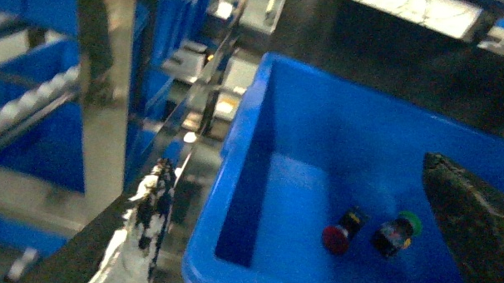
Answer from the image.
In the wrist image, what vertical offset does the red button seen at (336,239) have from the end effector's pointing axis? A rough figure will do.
321 mm down.
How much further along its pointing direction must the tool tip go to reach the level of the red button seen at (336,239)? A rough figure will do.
205 mm.
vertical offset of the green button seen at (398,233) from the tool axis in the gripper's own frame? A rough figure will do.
341 mm down.
